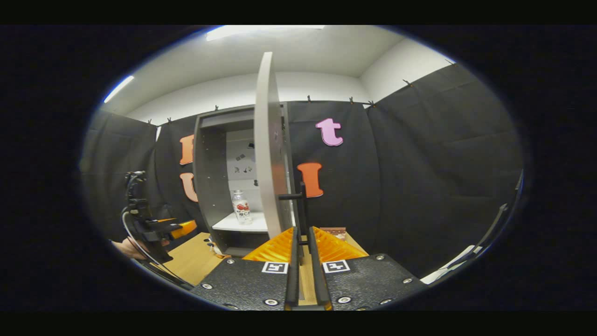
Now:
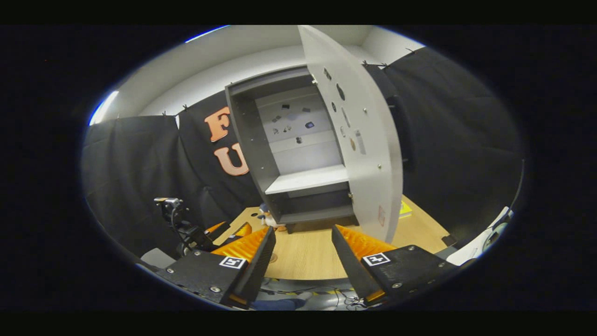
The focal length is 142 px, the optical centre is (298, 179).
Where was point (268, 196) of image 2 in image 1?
[214, 230]
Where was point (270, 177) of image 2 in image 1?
[222, 213]
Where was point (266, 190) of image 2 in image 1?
[213, 225]
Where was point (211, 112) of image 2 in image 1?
[188, 133]
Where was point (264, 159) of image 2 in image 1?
[217, 196]
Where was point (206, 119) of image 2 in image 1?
[182, 139]
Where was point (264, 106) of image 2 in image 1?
[232, 141]
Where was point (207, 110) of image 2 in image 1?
[186, 130]
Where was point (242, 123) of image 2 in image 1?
[202, 158]
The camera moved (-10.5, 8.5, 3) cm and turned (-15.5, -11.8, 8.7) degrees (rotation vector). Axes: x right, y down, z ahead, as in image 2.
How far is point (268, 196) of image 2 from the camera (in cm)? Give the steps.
Same point in image 1: (214, 230)
Lens distortion: too large to triangulate
Depth by eye ≈ 66.1 cm
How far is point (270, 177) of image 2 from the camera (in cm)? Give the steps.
Same point in image 1: (222, 213)
Lens distortion: too large to triangulate
Depth by eye ≈ 75.0 cm
